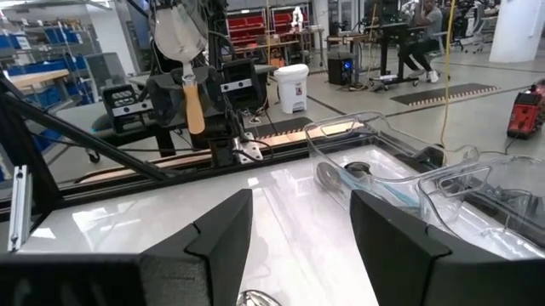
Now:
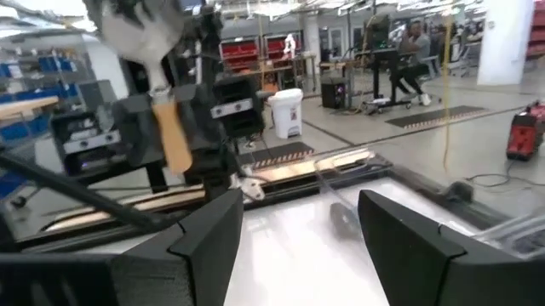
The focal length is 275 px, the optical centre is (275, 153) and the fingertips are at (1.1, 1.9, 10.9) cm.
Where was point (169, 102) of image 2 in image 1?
[194, 84]
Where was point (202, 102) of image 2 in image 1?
[213, 79]
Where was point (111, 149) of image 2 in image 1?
[145, 114]
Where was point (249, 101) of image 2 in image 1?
[250, 80]
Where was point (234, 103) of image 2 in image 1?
[238, 81]
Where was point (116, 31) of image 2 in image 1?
[161, 36]
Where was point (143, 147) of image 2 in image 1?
[171, 114]
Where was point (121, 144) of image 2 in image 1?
[153, 111]
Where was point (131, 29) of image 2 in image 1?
[172, 36]
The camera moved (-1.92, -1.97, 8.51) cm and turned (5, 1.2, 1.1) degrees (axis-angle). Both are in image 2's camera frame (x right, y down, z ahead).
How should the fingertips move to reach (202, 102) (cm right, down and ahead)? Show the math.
In image 1: (213, 79)
Lens distortion: small
With the camera's turn undone = (213, 79) rotated by (-5, -1.2, -1.1) degrees = (207, 105)
Disparity in x = 207 − 202 = 5 px, too small to triangulate
Estimated depth ≈ 24.8 cm
Right of the camera = (x − centre x) × depth / focal length = (202 − 275) × 24.8 / 275 = -6.6 cm
Down from the camera = (y − centre y) × depth / focal length = (102 − 153) × 24.8 / 275 = -4.6 cm
Offset = (right, down, depth) − fingertips = (-6.6, -4.6, 24.8) − (1.1, 1.9, 10.9) = (-7.7, -6.5, 13.9) cm
Between the fingers? no
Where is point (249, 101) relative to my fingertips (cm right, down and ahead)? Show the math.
In image 1: (250, 80)
Lens distortion: small
With the camera's turn undone = (250, 80) rotated by (-5, -1.2, -1.1) degrees = (244, 106)
Disparity in x = 244 − 249 = -5 px, too small to triangulate
Estimated depth ≈ 29.4 cm
Right of the camera = (x − centre x) × depth / focal length = (249 − 275) × 29.4 / 275 = -2.8 cm
Down from the camera = (y − centre y) × depth / focal length = (101 − 153) × 29.4 / 275 = -5.6 cm
Offset = (right, down, depth) − fingertips = (-2.8, -5.6, 29.4) − (1.1, 1.9, 10.9) = (-3.9, -7.5, 18.5) cm
Between the fingers? no
